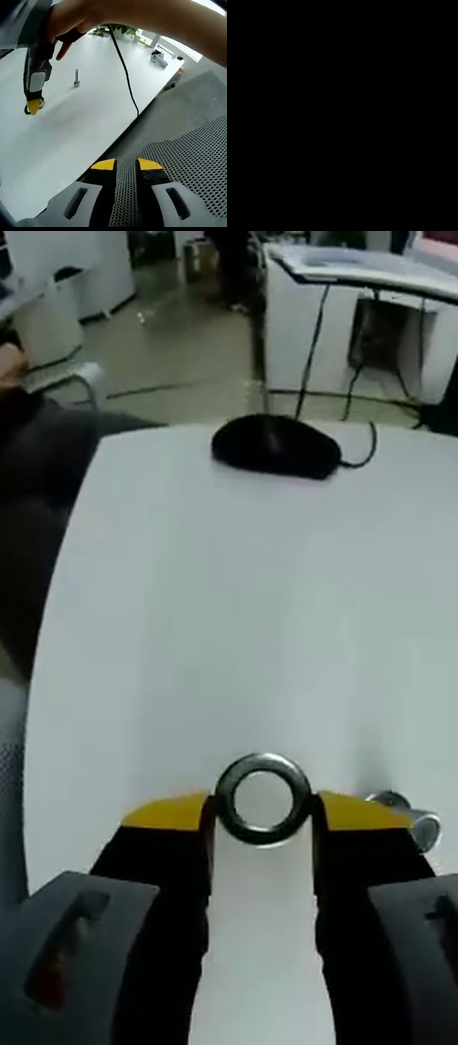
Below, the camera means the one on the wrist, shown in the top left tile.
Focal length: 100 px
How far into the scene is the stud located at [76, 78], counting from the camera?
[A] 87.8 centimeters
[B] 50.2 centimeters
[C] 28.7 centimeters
C
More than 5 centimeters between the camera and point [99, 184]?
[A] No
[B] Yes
B
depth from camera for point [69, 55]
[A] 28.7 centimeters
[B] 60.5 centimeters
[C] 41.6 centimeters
C
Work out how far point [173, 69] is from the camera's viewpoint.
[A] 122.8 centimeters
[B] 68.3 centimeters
B
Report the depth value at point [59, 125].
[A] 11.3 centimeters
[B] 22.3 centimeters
B
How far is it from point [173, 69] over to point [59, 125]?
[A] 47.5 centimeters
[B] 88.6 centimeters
B
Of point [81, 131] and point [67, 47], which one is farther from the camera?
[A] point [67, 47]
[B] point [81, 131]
B
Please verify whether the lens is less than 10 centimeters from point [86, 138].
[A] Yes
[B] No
B
